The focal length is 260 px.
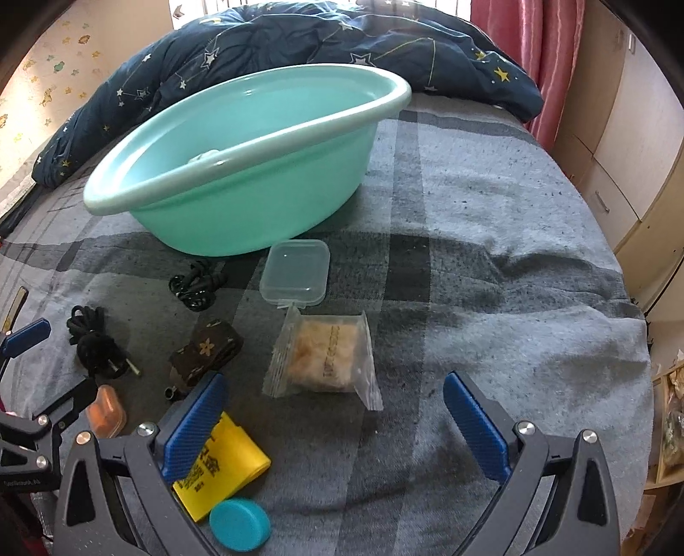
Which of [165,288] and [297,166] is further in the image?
[165,288]

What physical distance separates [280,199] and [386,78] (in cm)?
14.4

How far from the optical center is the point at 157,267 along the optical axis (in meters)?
0.183

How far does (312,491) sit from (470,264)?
16.7 cm

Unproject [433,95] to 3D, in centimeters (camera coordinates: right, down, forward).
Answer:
(18.9, -39.6, 37.8)

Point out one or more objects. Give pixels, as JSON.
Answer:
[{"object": "clear snack bag", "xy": [327, 357]}]

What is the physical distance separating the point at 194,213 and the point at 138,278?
0.381 ft

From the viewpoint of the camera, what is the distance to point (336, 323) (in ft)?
0.421

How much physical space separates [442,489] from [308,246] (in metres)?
0.155

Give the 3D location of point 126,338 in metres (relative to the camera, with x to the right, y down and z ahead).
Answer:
(-0.159, 0.032, 0.150)

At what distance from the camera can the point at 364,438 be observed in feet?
0.377

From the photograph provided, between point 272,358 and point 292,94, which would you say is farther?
point 292,94

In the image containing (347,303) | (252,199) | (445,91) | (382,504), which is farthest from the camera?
(445,91)

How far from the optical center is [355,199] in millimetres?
205

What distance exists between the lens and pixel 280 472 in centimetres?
10.7

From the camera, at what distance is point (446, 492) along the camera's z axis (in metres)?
0.091

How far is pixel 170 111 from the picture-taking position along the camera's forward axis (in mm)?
196

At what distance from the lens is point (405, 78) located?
35.9 cm
